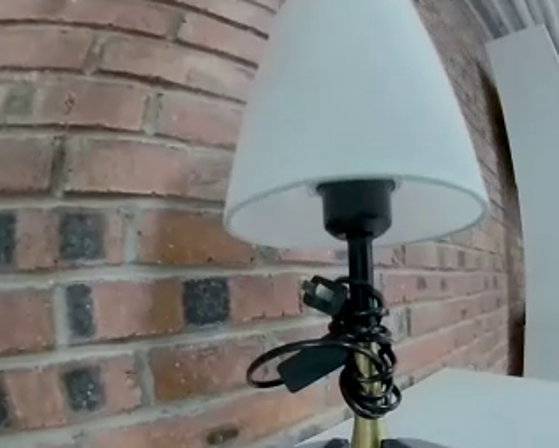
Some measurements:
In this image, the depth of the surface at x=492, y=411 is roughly twenty centimetres.
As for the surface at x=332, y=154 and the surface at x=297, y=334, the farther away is the surface at x=297, y=334.
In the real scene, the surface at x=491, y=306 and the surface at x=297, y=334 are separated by sixty-seven centimetres, point to point.
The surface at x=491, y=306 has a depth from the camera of fifty-eight centimetres.
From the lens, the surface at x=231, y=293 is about twenty-six centimetres away.
